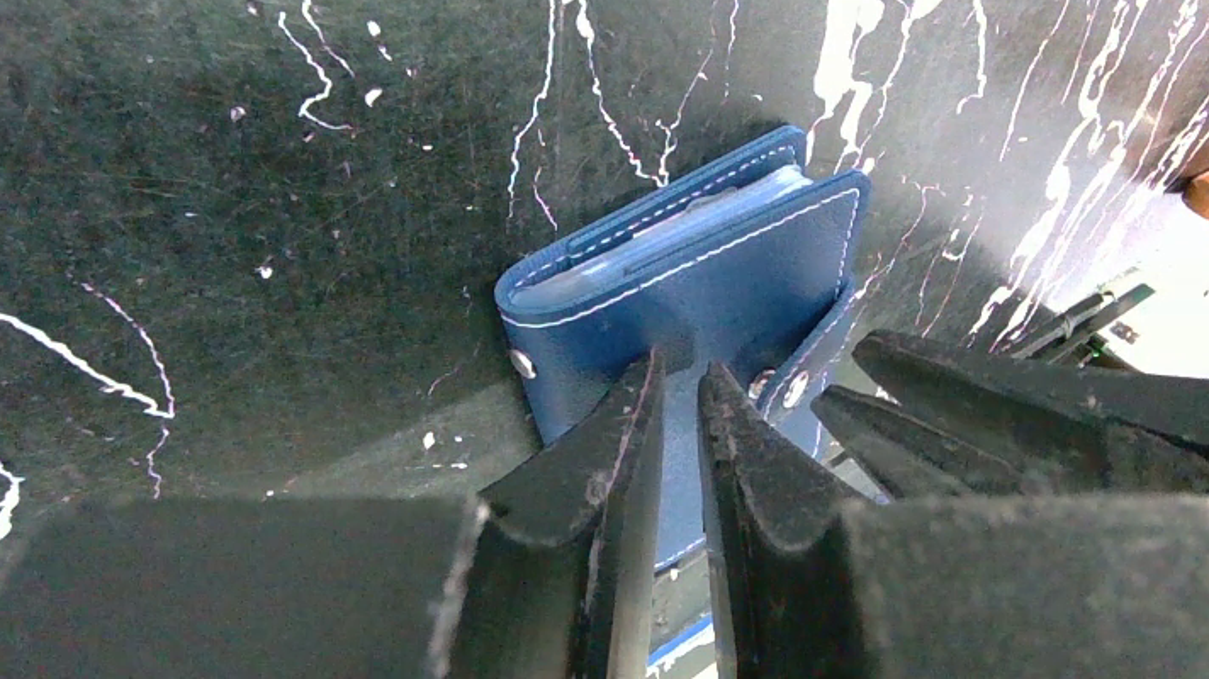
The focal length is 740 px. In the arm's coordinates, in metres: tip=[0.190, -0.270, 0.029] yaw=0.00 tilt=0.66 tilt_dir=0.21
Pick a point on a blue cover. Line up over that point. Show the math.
Blue cover: at (742, 301)
Spot straight below the gripper: (673, 365)
Offset right in the image ~ 0.017 m
Offset up in the image ~ 0.009 m
Image right, in the arm's axes = (cos(yaw), sin(yaw)) = (cos(0.00), sin(0.00)) = (1.000, 0.000)
Image up, in the arm's axes = (-sin(yaw), cos(yaw)) = (0.000, 1.000)
Move = offset right * image right + offset up * image up = 0.017 * (1.000, 0.000) + 0.009 * (0.000, 1.000) = (0.017, 0.009) m
Target = tip + move = (0.190, -0.270) + (0.017, 0.009) = (0.207, -0.261) m
Length of the move = sqrt(0.017**2 + 0.009**2) = 0.019 m
Lined up already (within 0.02 m)? 0.019 < 0.02, so yes
